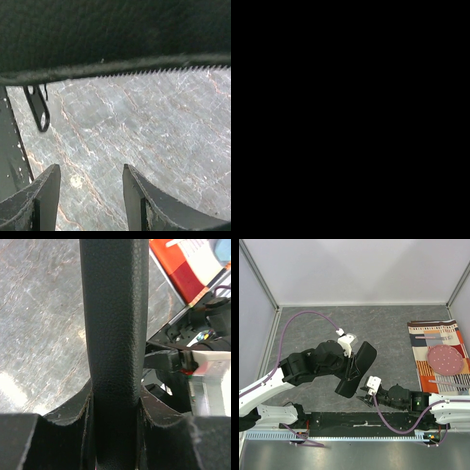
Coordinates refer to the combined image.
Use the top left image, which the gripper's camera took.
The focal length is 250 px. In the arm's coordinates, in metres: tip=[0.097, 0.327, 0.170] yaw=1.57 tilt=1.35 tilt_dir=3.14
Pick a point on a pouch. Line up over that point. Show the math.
Pouch: pixel (96, 26)
Where the gripper would land: (91, 171)
Gap right in the image ≈ -0.001 m
Gap up in the image ≈ 0.002 m
Image right, in the arm's axes = (cos(yaw), sin(yaw)) = (cos(1.57), sin(1.57)) = (0.001, 1.000)
Image up, in the arm's axes = (-sin(yaw), cos(yaw)) = (-1.000, 0.001)
Move = gap right · image right + gap up · image up = -0.001 · (0.001, 1.000) + 0.002 · (-1.000, 0.001) = (-0.002, -0.001) m
Target = tip + move = (0.097, 0.327) + (-0.002, -0.001) = (0.095, 0.326) m
Length of the move = √((-0.002)² + (-0.001)²) = 0.002 m
Already lined up (within 0.02 m)? 0.002 < 0.02, so yes
